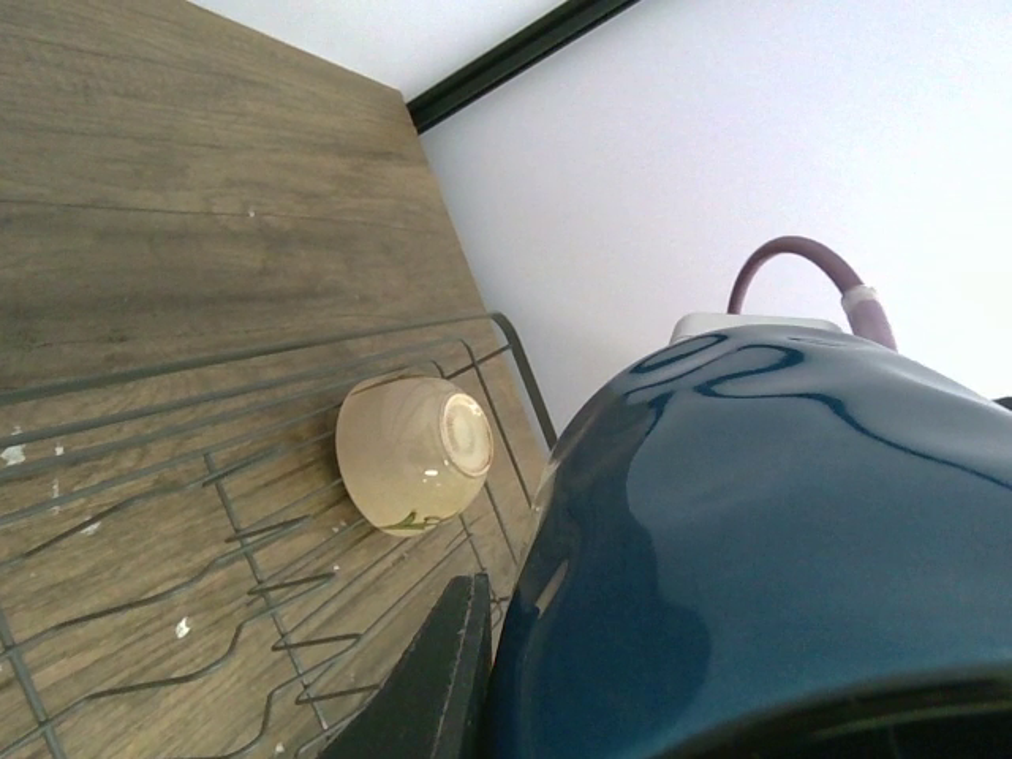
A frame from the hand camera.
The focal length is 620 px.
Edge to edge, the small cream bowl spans four inches.
